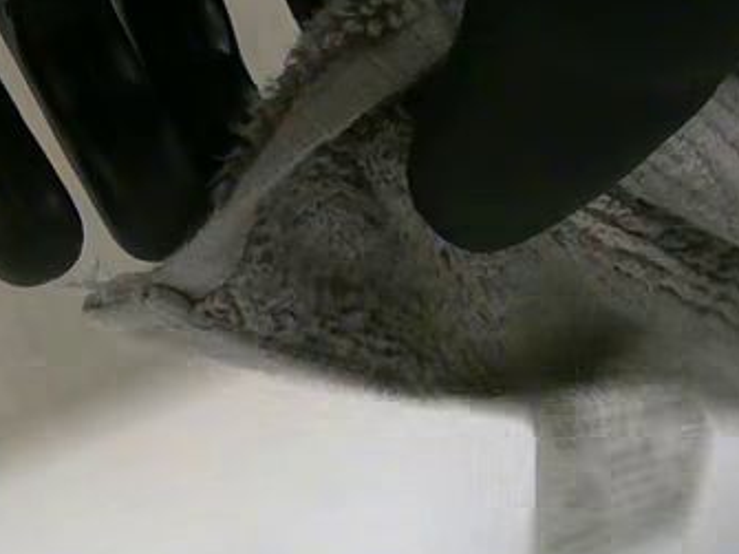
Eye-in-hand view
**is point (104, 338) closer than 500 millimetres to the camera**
no

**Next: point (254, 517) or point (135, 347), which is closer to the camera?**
point (254, 517)

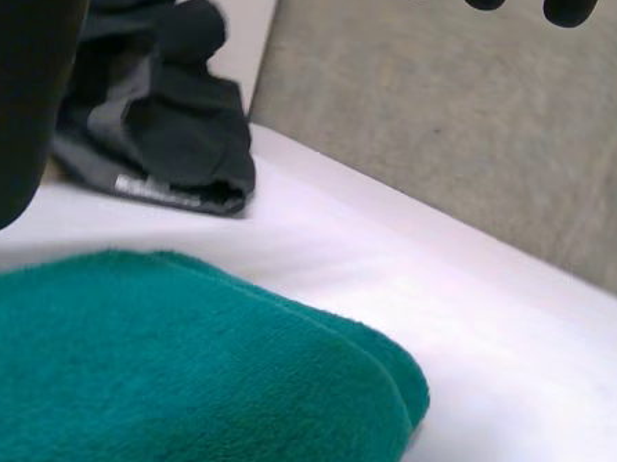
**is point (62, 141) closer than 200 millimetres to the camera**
no

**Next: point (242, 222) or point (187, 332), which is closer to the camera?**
point (187, 332)

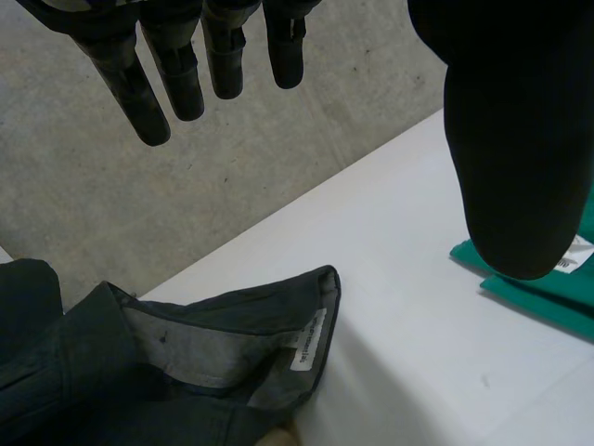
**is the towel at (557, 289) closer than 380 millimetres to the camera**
yes

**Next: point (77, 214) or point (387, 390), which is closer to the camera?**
point (387, 390)

